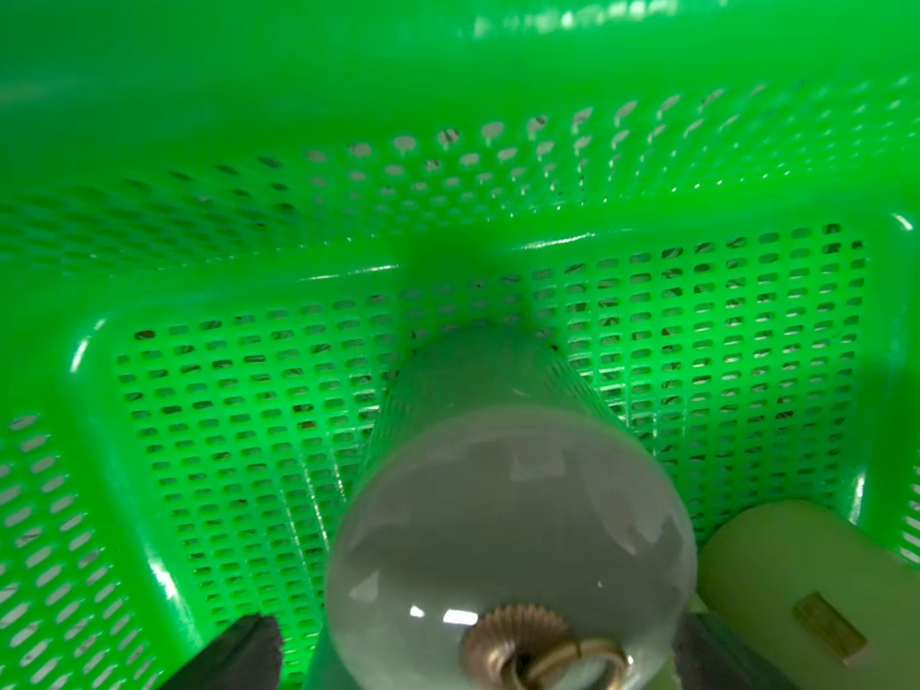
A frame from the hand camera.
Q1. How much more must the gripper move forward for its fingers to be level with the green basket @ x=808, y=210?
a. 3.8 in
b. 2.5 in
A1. a

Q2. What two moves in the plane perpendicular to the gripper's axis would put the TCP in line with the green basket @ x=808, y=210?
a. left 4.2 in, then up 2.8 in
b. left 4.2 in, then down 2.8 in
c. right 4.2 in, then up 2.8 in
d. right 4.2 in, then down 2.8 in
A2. c

